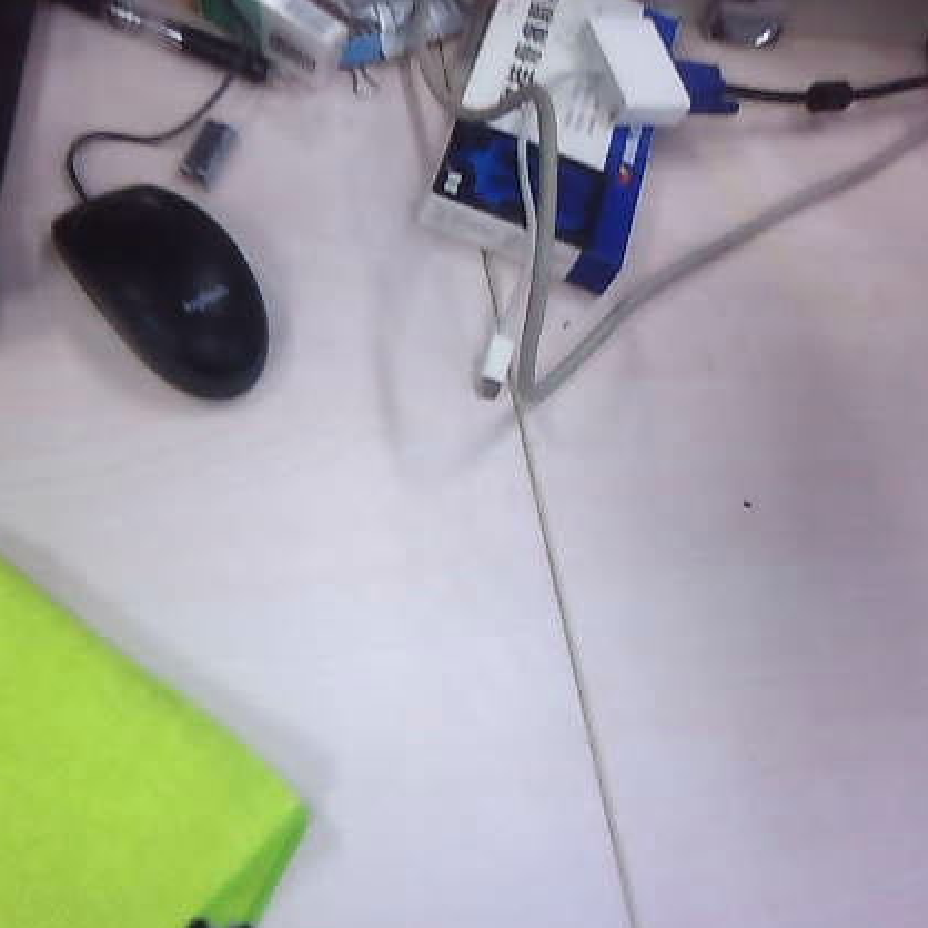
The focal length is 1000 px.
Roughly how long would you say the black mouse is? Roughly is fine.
103 mm

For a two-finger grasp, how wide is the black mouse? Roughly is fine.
61 mm

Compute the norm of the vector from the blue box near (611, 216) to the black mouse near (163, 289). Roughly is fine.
221 mm

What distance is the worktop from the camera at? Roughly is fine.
407 mm

